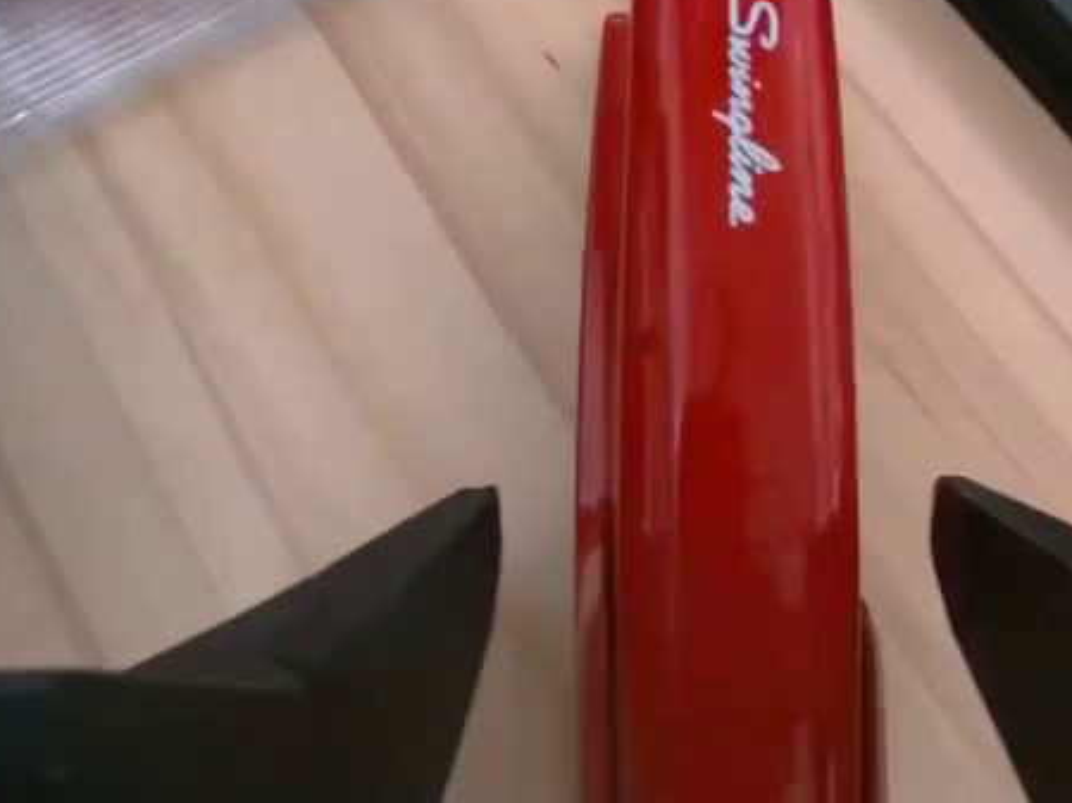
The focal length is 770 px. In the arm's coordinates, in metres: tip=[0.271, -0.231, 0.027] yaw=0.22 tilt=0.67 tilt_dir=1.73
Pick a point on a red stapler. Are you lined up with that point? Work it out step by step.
Red stapler: pixel (725, 353)
Spot straight below the gripper: (721, 509)
Error right in the image ~ -0.002 m
Error up in the image ~ 0.015 m
Image right, in the arm's axes = (cos(yaw), sin(yaw)) = (cos(0.22), sin(0.22)) = (0.976, 0.218)
Image up, in the arm's axes = (-sin(yaw), cos(yaw)) = (-0.218, 0.976)
Move = error right * image right + error up * image up = -0.002 * (0.976, 0.218) + 0.015 * (-0.218, 0.976) = (-0.005, 0.014) m
New position = tip + move = (0.271, -0.231) + (-0.005, 0.014) = (0.266, -0.217) m
Distance to move = sqrt((-0.005)**2 + 0.014**2) = 0.015 m
Lined up (within 0.02 m)? 0.015 < 0.02, so yes
